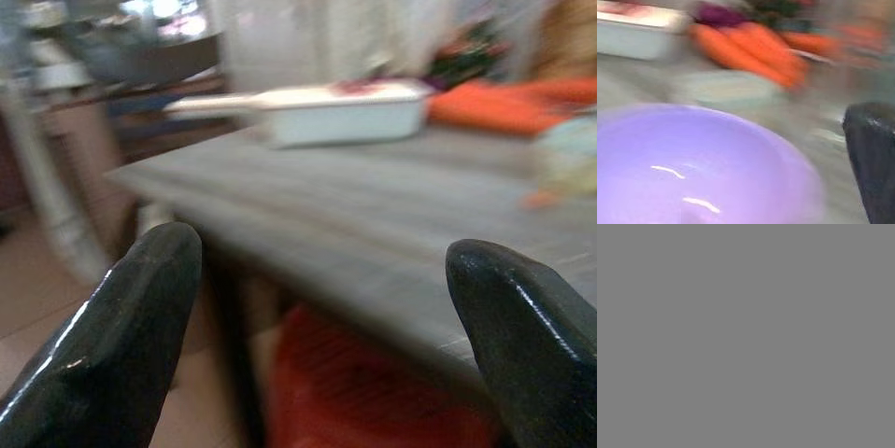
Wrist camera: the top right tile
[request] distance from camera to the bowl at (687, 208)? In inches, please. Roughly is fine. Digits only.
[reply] 10
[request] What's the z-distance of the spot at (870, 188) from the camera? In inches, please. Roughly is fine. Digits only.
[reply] 4
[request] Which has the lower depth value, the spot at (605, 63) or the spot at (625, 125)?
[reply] spot at (625, 125)
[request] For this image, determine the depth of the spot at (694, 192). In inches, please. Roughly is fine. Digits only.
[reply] 10
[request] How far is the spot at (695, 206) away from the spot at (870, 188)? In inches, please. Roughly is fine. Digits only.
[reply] 7
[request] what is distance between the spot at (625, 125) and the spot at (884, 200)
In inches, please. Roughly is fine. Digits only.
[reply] 8
